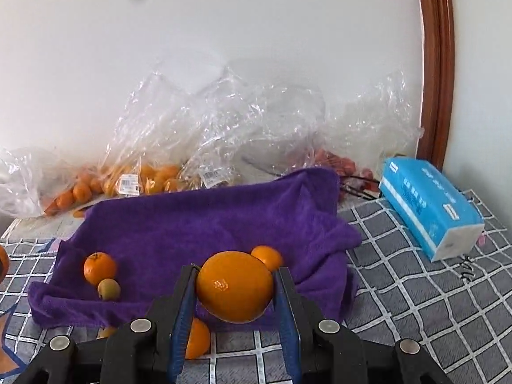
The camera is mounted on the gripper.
Please work out how wide the smoother orange at pixel (234, 287) is. (in inches) Number only. 1.2
What's the distance from my viewpoint to the small yellowish fruit at pixel (109, 289) in inches? Number only. 10.6
Please estimate how far the blue tissue pack at pixel (430, 205) lies from the smoother orange at pixel (234, 287). (in inches) Number only. 11.1
What depth does the camera see the mandarin at pixel (100, 268) at in inches? Number only. 11.3
Depth of the smoother orange at pixel (234, 287) from the viewer in inches? Number only. 4.0
